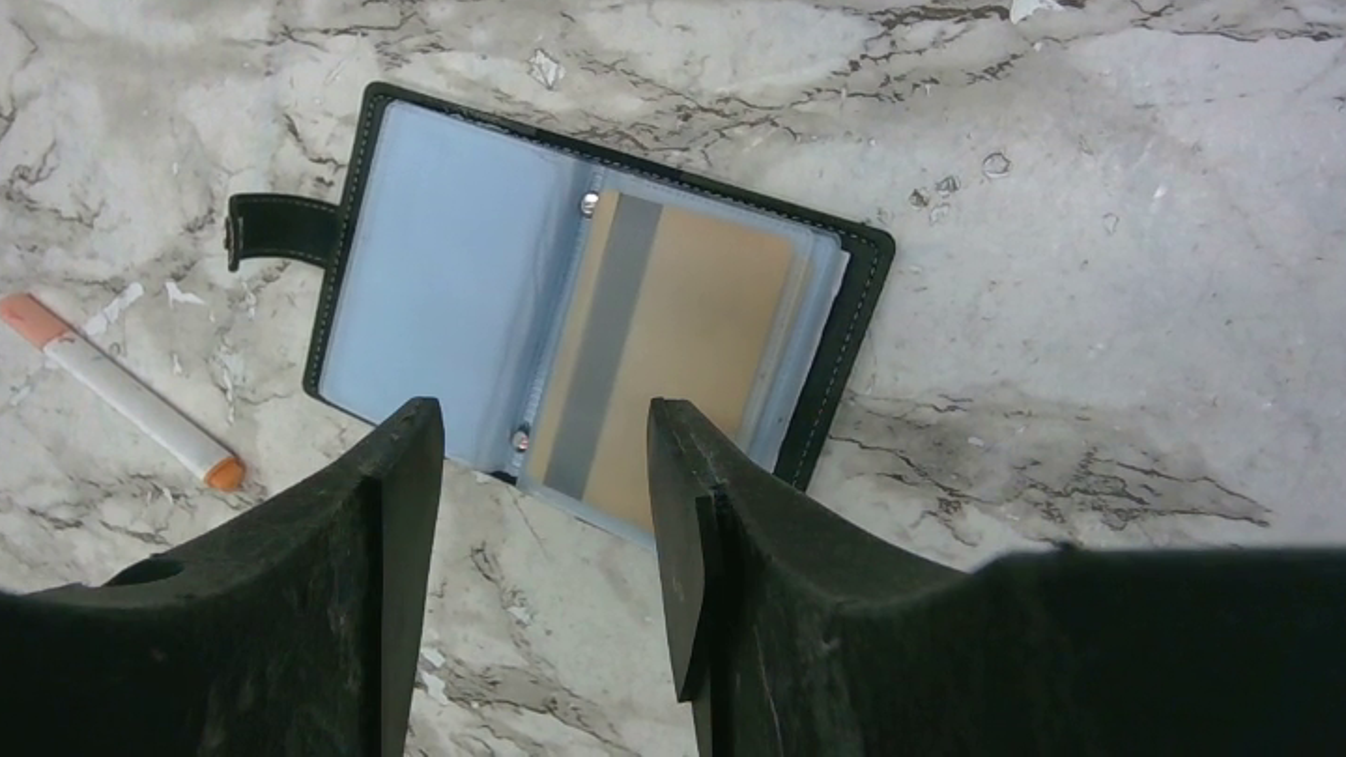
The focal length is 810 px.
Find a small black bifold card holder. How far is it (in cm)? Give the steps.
Location: (563, 281)
Opposite edges: (488, 471), (586, 144)
Apparent size = √((586 - 488)² + (471 - 144)²) = 341 px
Physical size ≈ 10.0 cm
Distance from the camera = focal length · physical size / apparent size = 810 · 10.0 / 341 = 23.8 cm
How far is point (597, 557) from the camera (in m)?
0.24
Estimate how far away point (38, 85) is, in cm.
30.1
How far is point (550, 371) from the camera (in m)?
0.23
